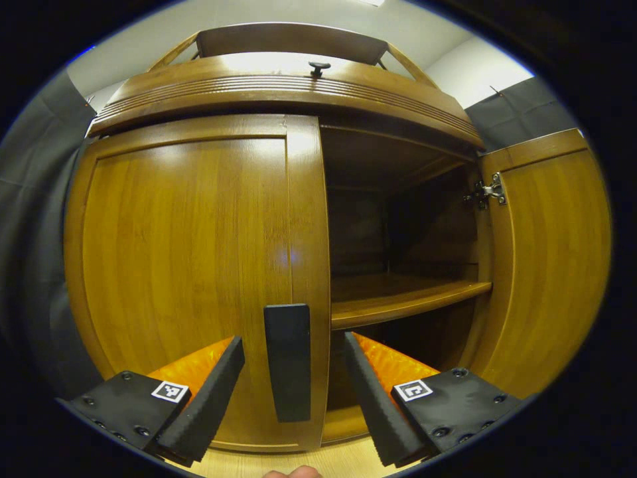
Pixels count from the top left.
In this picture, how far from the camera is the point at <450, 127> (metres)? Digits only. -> 0.214
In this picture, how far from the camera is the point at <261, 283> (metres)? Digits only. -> 0.159
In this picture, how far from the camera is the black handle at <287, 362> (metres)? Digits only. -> 0.134
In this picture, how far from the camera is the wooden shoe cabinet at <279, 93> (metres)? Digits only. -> 0.159
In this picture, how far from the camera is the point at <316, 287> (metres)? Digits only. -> 0.169
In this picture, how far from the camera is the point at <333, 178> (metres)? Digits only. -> 0.427
